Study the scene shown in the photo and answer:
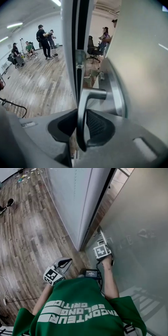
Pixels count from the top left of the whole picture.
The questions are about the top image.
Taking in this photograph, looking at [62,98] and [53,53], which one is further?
[53,53]

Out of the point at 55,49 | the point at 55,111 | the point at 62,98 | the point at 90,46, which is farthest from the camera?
the point at 55,49

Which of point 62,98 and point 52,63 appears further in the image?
point 52,63

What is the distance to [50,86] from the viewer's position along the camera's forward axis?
1167 millimetres

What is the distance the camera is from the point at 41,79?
4.071 ft

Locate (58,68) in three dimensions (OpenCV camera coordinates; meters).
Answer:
(-0.916, -0.556, 1.607)

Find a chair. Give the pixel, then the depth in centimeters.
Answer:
(93, 49), 173.1 centimeters

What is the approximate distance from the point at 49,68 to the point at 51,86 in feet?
2.852

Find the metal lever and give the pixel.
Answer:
(86,97)

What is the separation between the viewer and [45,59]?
194.3 cm

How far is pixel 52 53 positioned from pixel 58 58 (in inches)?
48.56

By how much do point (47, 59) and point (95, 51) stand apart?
7.251ft

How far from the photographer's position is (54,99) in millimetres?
990

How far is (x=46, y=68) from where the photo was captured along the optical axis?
5.077ft

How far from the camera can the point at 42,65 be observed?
164.2cm

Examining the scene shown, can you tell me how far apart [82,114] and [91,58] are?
2600 mm

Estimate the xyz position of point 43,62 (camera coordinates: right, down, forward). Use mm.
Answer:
(-1872, -1004, 1784)

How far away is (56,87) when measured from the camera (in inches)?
45.96

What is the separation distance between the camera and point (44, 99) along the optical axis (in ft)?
3.068
